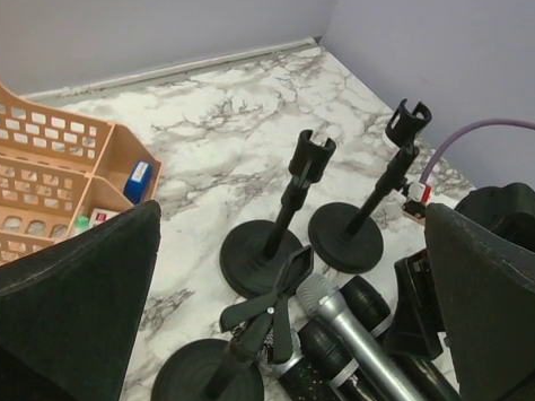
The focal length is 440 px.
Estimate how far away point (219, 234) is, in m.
0.568
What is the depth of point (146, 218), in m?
0.135
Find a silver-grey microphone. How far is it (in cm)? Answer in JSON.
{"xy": [322, 298], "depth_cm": 51.4}
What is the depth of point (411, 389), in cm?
49.5
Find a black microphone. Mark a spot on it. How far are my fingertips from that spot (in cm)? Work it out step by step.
Where the fingertips would meet: pixel (291, 213), depth ~ 14.9 cm
Black microphone: pixel (324, 349), depth ~ 47.5 cm
Forward = object depth - fingertip depth = 47.5 - 14.9 = 32.6 cm
Right of the fingertips ~ 2.0 cm
Down from the fingertips ~ 18.9 cm
Total distance = sqrt(forward**2 + right**2 + down**2) = sqrt(32.6**2 + 2.0**2 + 18.9**2) = 37.7 cm
